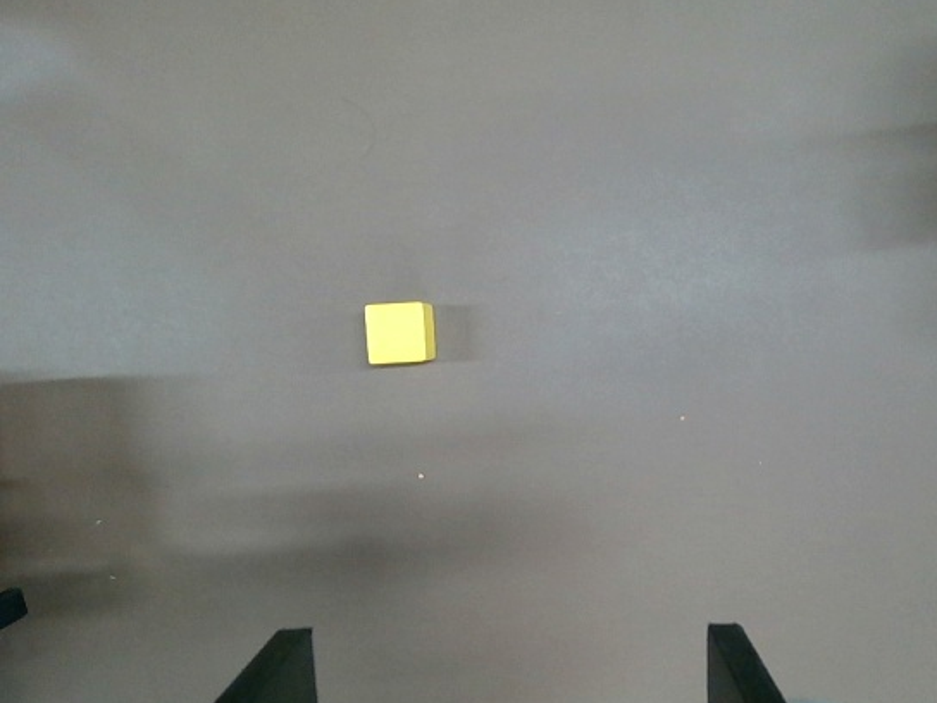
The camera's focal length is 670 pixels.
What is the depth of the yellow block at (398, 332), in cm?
56.7
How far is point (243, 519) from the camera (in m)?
0.625
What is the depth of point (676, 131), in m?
0.586
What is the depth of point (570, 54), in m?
0.582
